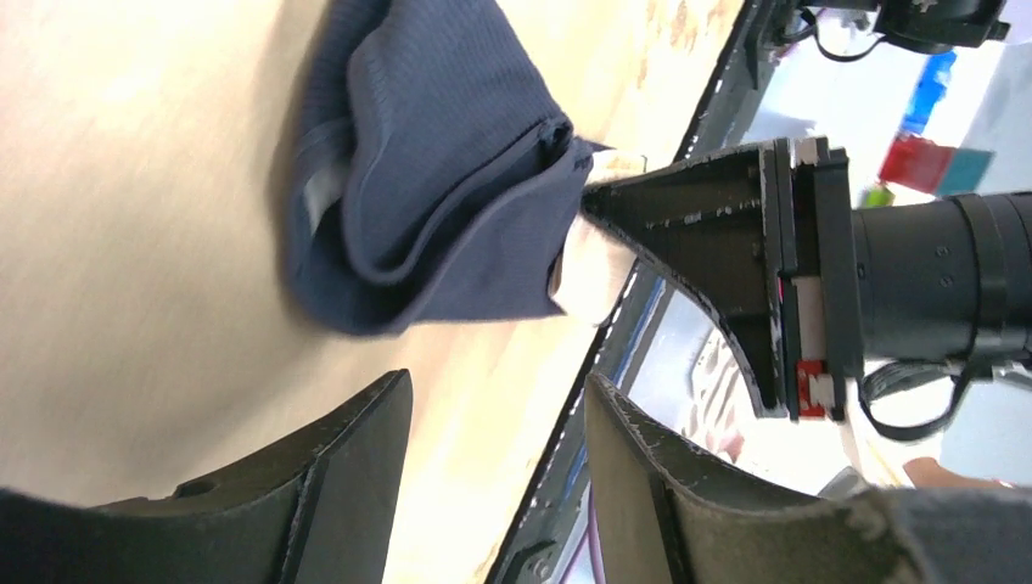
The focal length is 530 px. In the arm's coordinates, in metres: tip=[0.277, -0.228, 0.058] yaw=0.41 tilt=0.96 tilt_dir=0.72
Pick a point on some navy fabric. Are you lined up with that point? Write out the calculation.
Navy fabric: pixel (442, 169)
Going straight down, the gripper lands at: (411, 335)
Error right in the picture ≈ 0.026 m
Error up in the picture ≈ 0.044 m
Picture right, in the arm's axes = (cos(yaw), sin(yaw)) = (cos(0.41), sin(0.41)) = (0.917, 0.399)
Picture up, in the arm's axes = (-sin(yaw), cos(yaw)) = (-0.399, 0.917)
Move = error right * picture right + error up * picture up = 0.026 * (0.917, 0.399) + 0.044 * (-0.399, 0.917) = (0.006, 0.051) m
Goal = tip + move = (0.277, -0.228) + (0.006, 0.051) = (0.283, -0.177) m
Distance to move = sqrt(0.006^2 + 0.051^2) = 0.051 m
Lined up (within 0.02 m)? 0.051 >= 0.02, so no
